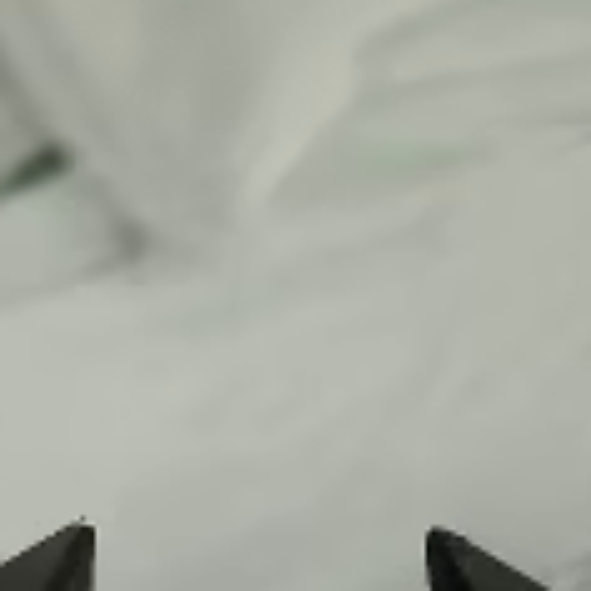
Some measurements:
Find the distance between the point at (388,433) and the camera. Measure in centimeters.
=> Estimated at 29.1cm.
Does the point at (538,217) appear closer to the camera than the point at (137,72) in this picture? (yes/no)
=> No.
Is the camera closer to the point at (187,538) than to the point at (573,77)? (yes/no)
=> No.
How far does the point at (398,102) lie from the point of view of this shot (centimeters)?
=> Somewhere near 22.6cm.
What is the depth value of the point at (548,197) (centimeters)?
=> 26.0cm.
